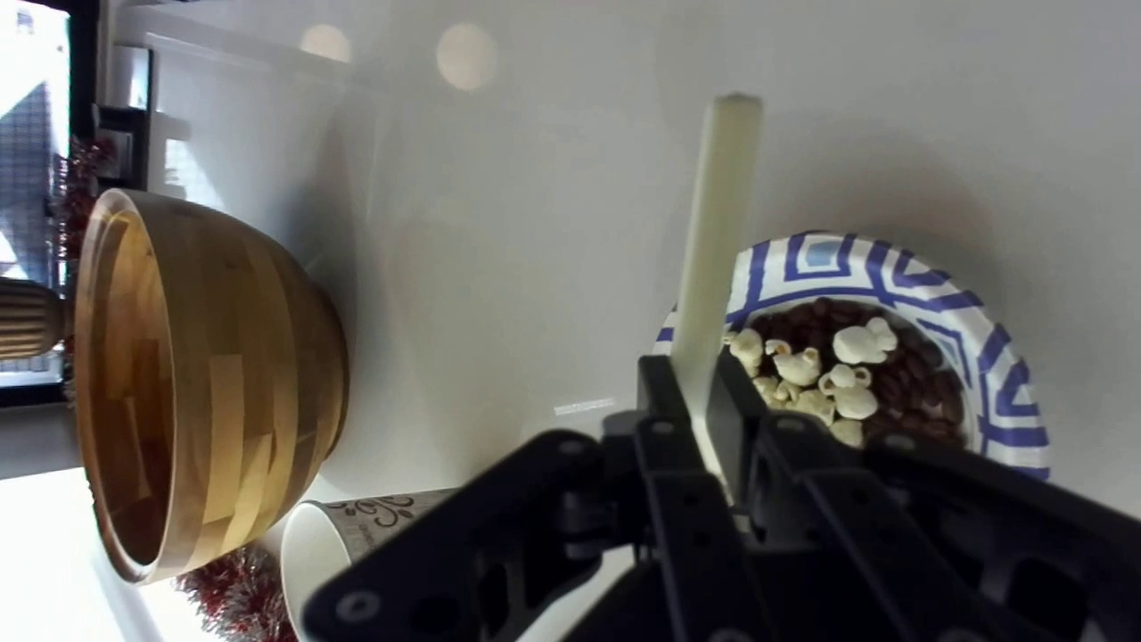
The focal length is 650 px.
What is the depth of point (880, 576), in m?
0.081
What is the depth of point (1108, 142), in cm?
20.8
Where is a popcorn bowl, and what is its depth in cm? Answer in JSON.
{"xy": [809, 266], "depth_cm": 24.8}
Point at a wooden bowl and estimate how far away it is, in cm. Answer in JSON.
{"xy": [211, 377], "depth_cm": 41.1}
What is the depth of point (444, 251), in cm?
45.7
